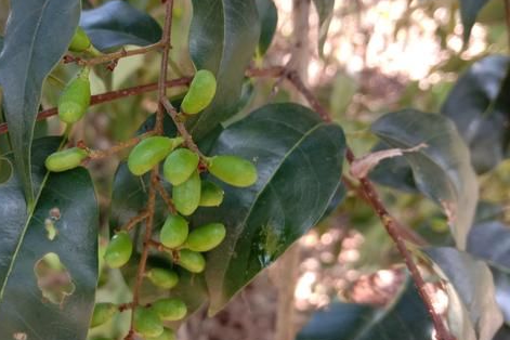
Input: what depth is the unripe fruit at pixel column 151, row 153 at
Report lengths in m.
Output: about 0.220m
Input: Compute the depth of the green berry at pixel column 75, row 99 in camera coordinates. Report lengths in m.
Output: about 0.223m
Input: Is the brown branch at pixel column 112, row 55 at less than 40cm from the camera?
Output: yes
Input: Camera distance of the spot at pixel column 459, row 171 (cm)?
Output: about 28.4cm
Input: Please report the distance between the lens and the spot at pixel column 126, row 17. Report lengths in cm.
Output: about 29.0cm
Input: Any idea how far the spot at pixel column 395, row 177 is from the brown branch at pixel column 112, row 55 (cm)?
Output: about 13.7cm
